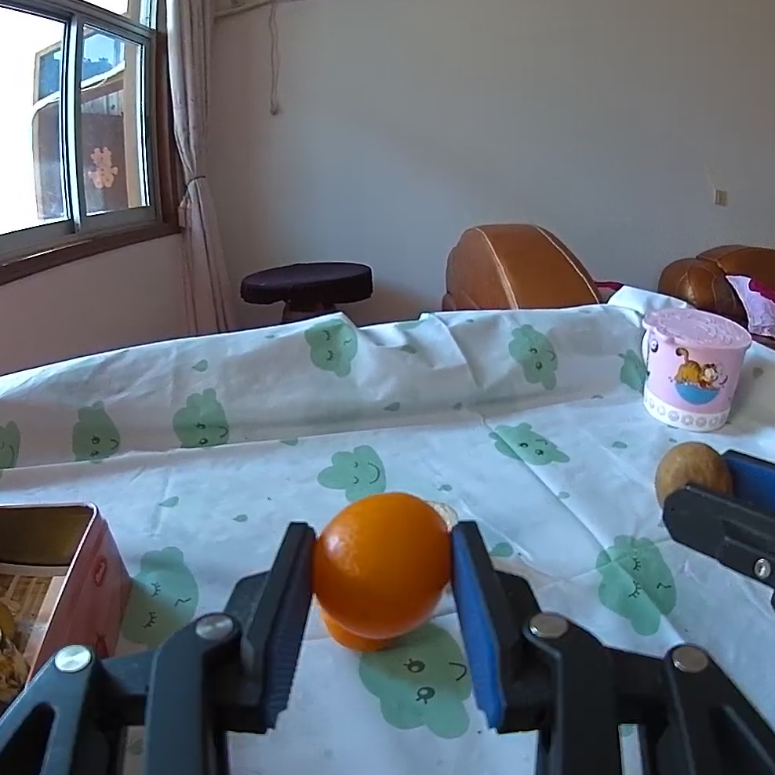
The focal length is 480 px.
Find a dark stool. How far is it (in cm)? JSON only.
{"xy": [310, 289], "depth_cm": 195.1}
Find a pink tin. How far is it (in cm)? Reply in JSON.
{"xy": [693, 350], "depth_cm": 31.6}
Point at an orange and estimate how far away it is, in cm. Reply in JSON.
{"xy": [384, 555], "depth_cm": 10.8}
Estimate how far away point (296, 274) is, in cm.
208.1
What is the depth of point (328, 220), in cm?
232.2
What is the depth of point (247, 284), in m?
1.964
